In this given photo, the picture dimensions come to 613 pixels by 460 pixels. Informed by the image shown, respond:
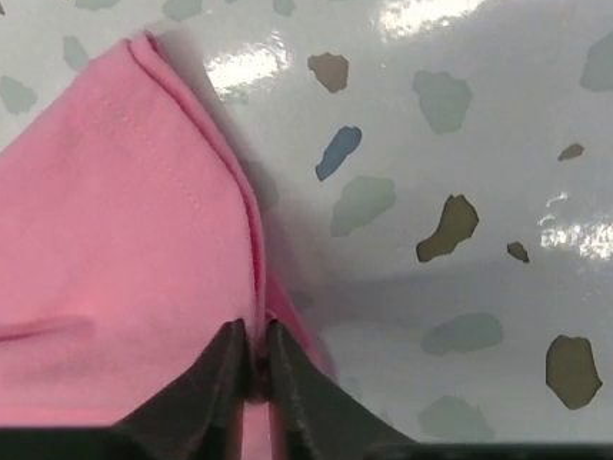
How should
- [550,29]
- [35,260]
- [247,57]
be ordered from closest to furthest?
[550,29] → [247,57] → [35,260]

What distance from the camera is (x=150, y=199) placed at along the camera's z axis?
161mm

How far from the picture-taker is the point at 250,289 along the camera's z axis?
0.16 meters

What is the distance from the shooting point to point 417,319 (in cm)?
15.1

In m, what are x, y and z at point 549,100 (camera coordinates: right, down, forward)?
(0.053, -0.028, 0.129)

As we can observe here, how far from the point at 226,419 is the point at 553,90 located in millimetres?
98

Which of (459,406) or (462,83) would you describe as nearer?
(462,83)

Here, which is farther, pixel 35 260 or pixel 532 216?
pixel 35 260

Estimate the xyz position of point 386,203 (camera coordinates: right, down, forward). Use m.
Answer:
(0.020, -0.006, 0.146)

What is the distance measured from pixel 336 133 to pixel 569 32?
54 millimetres

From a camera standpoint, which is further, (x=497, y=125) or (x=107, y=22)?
(x=107, y=22)

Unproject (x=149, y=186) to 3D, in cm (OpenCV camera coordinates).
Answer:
(-4.5, -1.2, 16.0)

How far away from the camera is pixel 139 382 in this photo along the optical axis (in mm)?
180

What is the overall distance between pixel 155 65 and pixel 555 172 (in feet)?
0.34

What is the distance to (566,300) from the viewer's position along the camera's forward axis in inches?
5.47

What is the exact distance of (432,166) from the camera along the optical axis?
0.459 feet

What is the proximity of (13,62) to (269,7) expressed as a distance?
84 mm

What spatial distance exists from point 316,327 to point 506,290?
52mm

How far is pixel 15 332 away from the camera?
0.615ft

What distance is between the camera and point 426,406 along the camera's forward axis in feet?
0.52

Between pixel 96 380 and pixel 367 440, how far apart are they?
137mm

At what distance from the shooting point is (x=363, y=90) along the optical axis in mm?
140

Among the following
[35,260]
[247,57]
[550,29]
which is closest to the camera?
[550,29]
